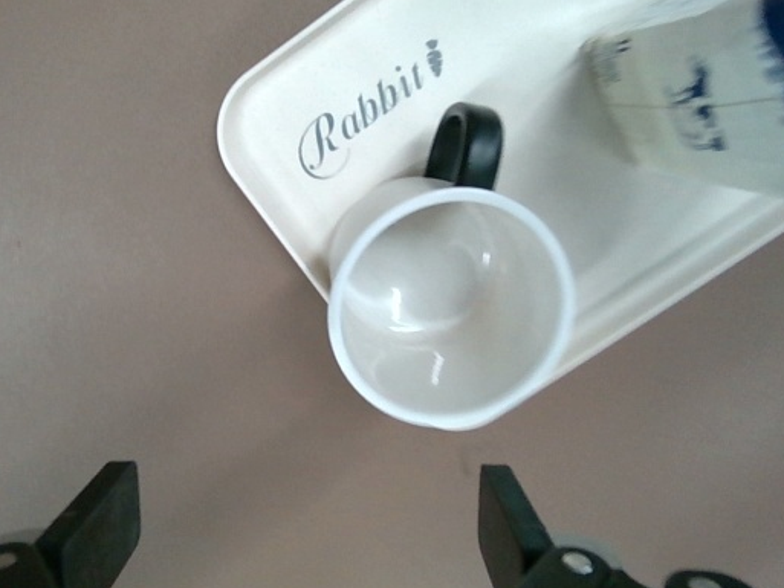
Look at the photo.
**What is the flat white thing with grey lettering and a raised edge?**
It is a white serving tray.

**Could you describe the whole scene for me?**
A white mug with a black handle sits over the edge of a white tray printed with the word Rabbit, on a plain brownish surface. Part of a pale item with dark blue printing is visible at the upper right. Two black gripper fingers reach in from the bottom of the view.

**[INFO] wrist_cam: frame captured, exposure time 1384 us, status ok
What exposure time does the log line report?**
1384 us

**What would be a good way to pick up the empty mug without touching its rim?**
Hold it by its handle.

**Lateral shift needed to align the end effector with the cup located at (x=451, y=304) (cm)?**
About 6.7 centimetres to the right.

